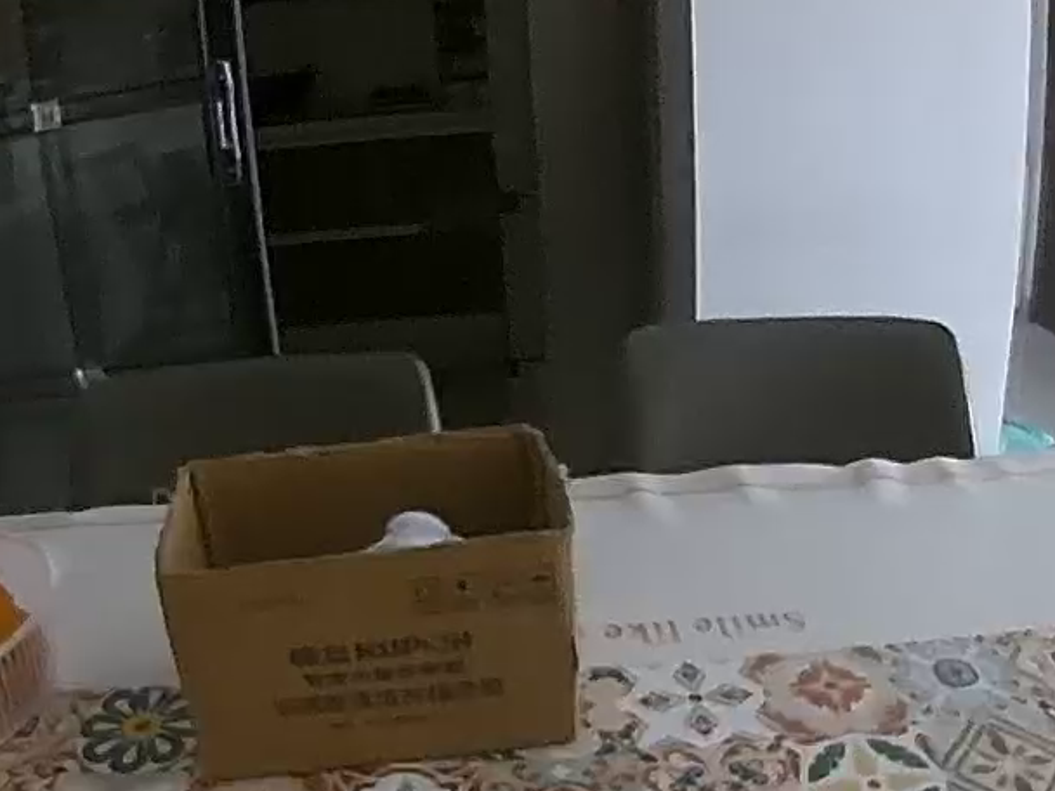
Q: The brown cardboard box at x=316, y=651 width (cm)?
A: 22.8 centimeters
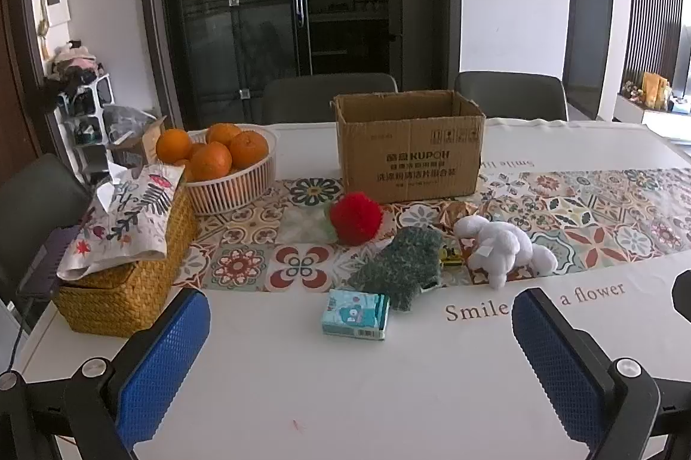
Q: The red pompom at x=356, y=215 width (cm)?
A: 7.3 centimeters
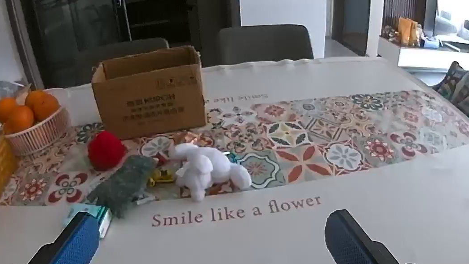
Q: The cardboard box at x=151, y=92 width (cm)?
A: 22.7 centimeters
